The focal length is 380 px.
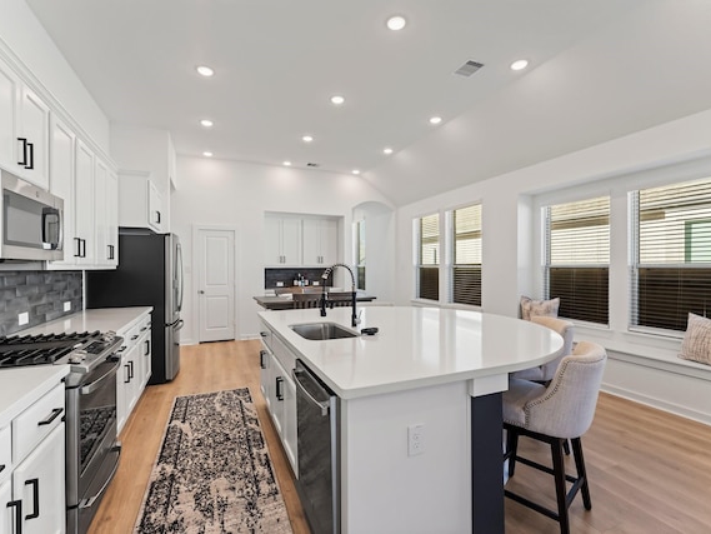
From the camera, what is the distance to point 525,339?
7.11 ft

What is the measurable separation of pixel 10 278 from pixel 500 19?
12.7ft

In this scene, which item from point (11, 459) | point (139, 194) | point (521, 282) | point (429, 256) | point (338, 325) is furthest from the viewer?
point (429, 256)

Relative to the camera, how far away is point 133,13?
2.76m

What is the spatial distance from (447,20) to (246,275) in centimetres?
511

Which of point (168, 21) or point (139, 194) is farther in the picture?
point (139, 194)

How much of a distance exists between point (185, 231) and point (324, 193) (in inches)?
103

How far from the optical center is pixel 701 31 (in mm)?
2675

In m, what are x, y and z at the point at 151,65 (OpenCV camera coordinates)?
(-1.86, -1.84, 3.46)

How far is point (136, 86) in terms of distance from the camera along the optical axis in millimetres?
3840

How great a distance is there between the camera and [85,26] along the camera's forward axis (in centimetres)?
291

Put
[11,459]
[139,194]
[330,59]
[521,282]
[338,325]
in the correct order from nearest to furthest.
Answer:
[11,459] < [338,325] < [330,59] < [139,194] < [521,282]

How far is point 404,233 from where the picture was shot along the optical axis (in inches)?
306

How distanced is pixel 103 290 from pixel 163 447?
2.01m

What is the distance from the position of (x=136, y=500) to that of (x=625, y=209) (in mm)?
4842

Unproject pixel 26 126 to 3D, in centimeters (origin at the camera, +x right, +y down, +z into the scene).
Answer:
(-182, -77, 210)

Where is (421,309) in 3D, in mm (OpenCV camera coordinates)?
(623, 399, 3550)

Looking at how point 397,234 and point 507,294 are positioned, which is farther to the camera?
point 397,234

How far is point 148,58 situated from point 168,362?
3.04 metres

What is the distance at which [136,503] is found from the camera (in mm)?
2170

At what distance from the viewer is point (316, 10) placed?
2731 mm

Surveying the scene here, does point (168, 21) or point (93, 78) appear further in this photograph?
point (93, 78)

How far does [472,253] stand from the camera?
6071 mm
